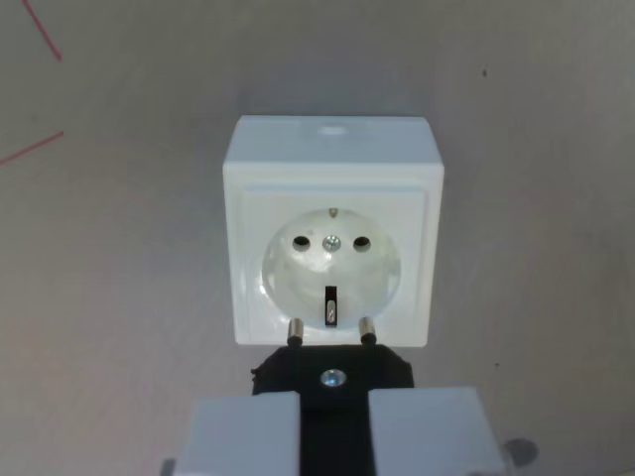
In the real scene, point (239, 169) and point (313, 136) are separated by 3 centimeters, point to point.
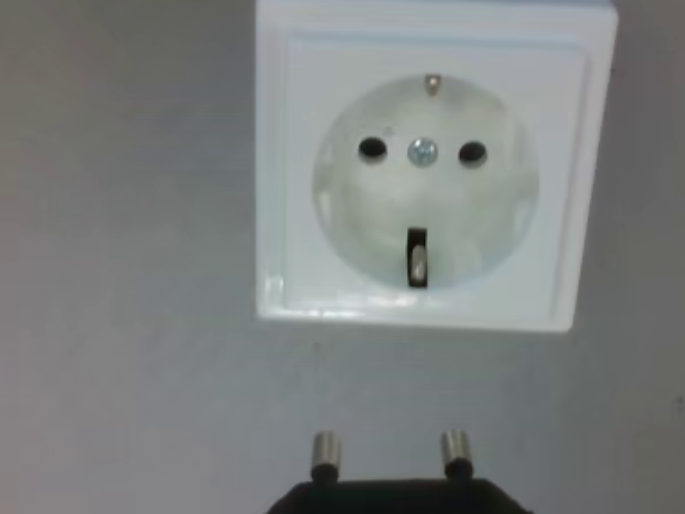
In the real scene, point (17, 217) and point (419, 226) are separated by 10 centimeters, point to point.
